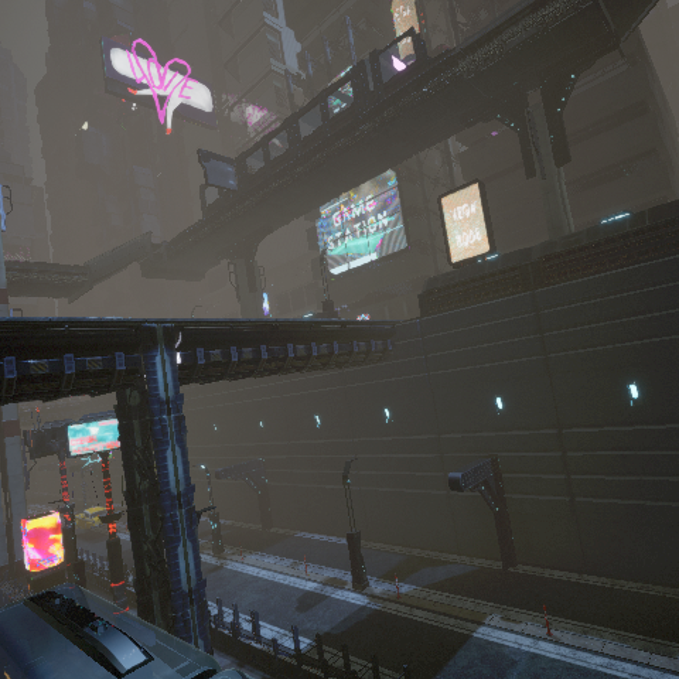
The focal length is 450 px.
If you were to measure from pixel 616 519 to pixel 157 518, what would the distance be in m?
17.3

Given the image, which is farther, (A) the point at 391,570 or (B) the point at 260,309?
(B) the point at 260,309

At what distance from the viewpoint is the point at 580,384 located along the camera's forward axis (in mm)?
17940

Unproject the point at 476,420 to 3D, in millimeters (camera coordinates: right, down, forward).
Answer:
(6592, 3918, 21267)

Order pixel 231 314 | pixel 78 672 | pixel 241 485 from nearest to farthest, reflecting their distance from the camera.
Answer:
pixel 78 672, pixel 241 485, pixel 231 314

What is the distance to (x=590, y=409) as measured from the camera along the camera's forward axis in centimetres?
1770

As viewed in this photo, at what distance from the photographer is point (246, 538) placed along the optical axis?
30.7m

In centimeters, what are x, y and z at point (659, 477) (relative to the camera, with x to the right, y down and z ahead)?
(1189, 512, 1599)

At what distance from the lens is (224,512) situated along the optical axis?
121 feet

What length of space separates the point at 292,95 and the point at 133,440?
1499 inches

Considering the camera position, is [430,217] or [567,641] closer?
[567,641]

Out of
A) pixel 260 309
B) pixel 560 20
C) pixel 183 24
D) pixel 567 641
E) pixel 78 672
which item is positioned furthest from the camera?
pixel 183 24

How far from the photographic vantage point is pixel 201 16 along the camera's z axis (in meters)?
64.9

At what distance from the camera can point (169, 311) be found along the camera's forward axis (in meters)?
73.2

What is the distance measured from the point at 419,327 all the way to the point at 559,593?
12.9m

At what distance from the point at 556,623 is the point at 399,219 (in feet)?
95.4

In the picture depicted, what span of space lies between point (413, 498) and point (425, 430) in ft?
12.2

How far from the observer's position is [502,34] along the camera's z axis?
20387mm

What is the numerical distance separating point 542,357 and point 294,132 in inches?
852

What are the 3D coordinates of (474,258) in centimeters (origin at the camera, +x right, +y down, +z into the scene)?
(688, -408, 2252)

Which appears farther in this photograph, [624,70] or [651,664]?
[624,70]

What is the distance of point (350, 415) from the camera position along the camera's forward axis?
88.7 ft

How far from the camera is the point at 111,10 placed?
251 feet
